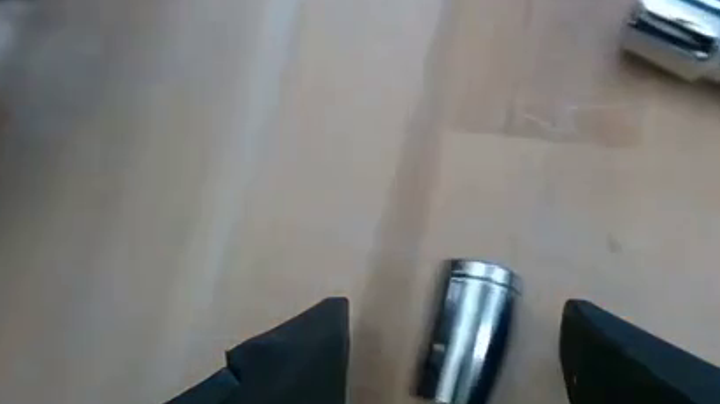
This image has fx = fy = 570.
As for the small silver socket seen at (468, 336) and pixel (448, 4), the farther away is pixel (448, 4).
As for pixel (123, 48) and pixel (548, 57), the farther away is pixel (123, 48).
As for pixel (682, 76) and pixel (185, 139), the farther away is pixel (185, 139).
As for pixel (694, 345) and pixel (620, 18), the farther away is pixel (620, 18).
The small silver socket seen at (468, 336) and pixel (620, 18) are 9 cm apart.
